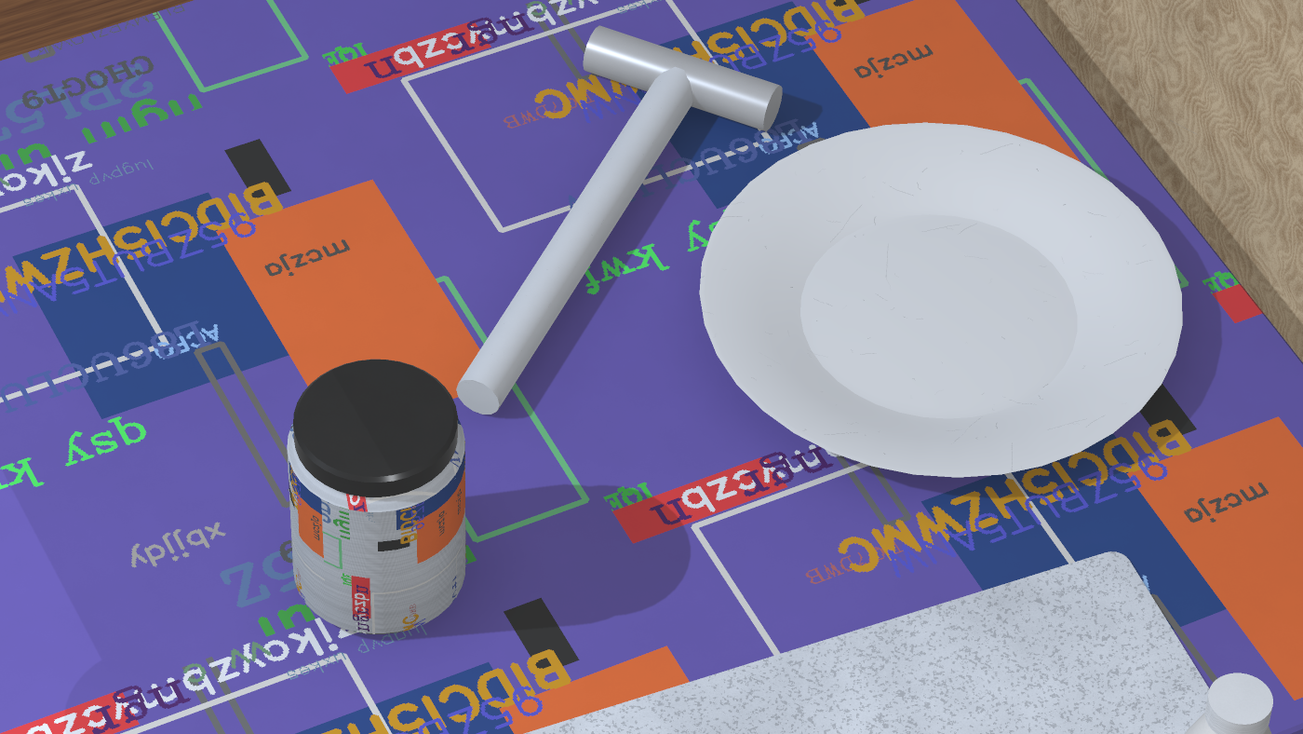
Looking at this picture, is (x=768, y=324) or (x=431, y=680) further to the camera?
(x=768, y=324)

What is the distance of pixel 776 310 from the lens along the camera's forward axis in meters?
2.415

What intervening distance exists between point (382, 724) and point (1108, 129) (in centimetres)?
57.6

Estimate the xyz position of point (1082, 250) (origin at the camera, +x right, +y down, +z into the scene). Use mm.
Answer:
(234, -63, 2449)

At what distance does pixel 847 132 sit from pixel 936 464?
24.1cm

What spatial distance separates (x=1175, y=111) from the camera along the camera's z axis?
2524 mm

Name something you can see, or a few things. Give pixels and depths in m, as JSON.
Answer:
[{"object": "hammer", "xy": [610, 190], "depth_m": 2.448}]

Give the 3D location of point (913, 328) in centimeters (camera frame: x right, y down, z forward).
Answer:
(14.0, -2.1, 241.4)

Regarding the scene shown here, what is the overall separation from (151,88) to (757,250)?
360 millimetres

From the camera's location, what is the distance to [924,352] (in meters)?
2.403

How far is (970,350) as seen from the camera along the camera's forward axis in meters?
2.405

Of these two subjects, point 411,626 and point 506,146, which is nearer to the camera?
point 411,626

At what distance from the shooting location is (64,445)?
234.8 centimetres

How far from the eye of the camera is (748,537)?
2319 mm

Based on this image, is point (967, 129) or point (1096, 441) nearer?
point (1096, 441)

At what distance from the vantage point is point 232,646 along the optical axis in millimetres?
2262

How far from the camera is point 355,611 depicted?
2251 mm

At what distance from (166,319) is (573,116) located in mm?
268
